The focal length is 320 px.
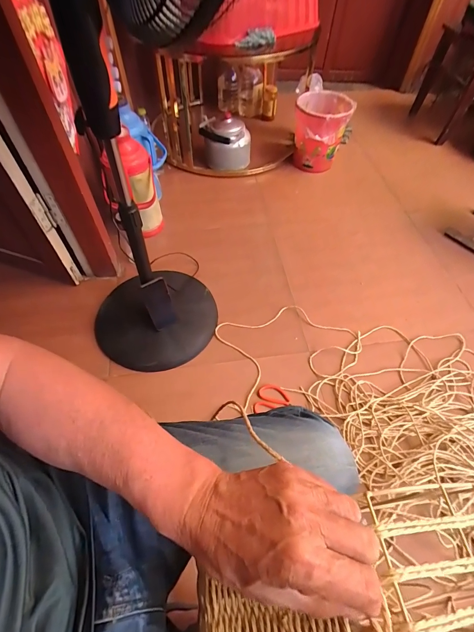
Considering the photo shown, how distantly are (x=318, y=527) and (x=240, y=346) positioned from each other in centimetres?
75.1

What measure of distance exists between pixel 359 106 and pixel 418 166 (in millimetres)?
525

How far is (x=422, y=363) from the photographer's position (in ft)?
3.061

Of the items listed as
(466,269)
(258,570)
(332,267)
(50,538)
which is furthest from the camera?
(466,269)

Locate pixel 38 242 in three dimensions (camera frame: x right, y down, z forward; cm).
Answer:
(-58.0, -21.3, 92.2)

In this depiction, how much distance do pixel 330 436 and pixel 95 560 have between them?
0.283 metres

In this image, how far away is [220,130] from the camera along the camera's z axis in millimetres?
1304

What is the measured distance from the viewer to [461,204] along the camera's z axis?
136.4cm

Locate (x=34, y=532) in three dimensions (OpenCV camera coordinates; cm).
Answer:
(-18.7, 20.0, 29.3)

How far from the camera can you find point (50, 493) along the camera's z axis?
1.075ft

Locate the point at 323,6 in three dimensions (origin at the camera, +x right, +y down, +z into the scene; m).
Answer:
(0.478, -1.702, 1.738)

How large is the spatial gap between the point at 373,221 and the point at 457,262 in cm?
36.5

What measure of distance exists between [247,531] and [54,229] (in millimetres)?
945

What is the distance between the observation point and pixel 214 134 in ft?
4.295

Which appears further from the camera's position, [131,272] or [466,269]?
[466,269]

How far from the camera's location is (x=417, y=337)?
98.8 centimetres

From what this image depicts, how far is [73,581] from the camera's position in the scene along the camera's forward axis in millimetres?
272

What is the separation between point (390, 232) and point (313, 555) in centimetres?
132.7

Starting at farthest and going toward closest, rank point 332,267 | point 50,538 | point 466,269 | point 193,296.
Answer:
point 466,269
point 332,267
point 193,296
point 50,538

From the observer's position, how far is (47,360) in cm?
30.9

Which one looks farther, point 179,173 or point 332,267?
point 179,173

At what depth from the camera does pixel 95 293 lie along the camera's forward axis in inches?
41.06

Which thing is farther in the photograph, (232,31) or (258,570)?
(232,31)
